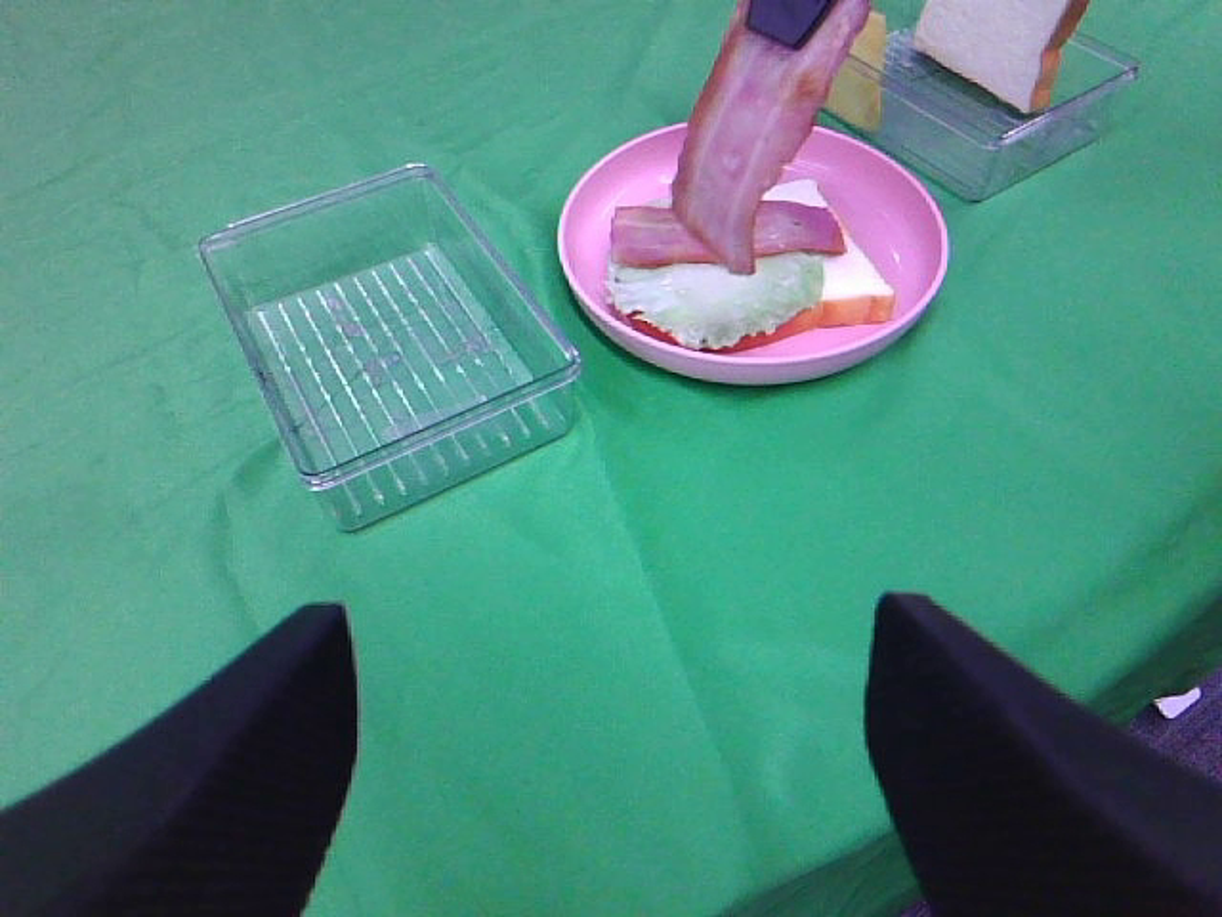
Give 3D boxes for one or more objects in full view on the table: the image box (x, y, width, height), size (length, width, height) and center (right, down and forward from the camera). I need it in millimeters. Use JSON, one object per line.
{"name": "clear plastic tray", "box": [199, 164, 381, 367], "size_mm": [191, 136, 48], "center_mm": [-114, -65, 479]}

